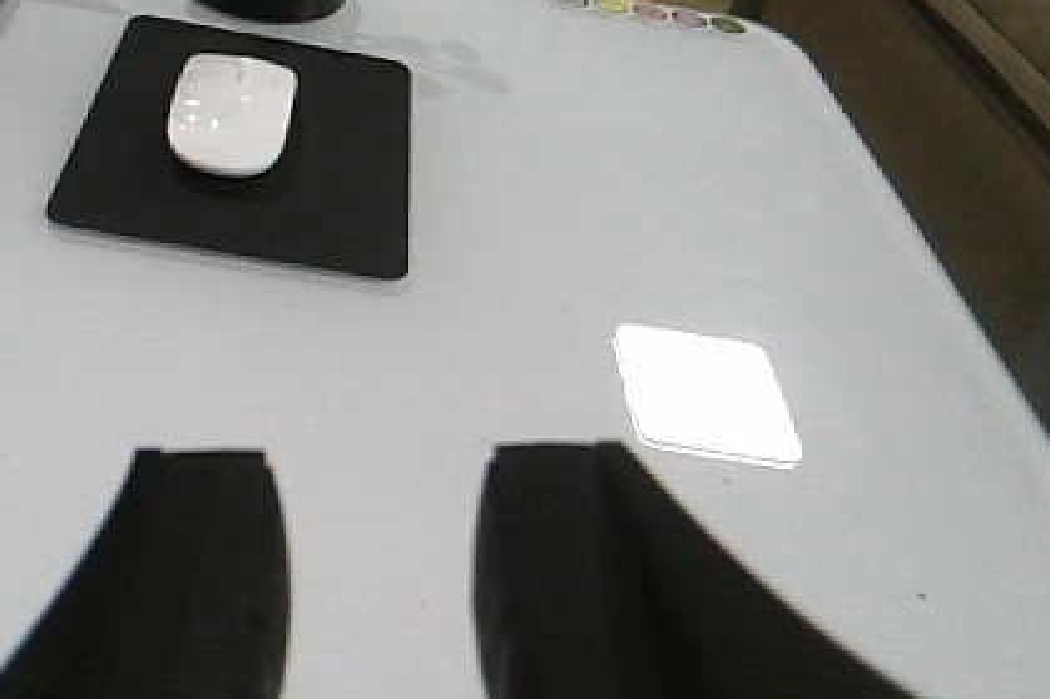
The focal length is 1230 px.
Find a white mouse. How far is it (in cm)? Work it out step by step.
Pixel: (229, 101)
Edge pixels: (171, 103), (286, 126)
Apparent size = √((286 - 171)² + (126 - 103)²) = 117 px
Real size ≈ 5.7 cm
Depth = focal length × real size / apparent size = 1230 × 5.7 / 117 = 59.9 cm
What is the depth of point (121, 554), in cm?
9.5
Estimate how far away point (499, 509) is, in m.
0.101
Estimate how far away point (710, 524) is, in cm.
46.8
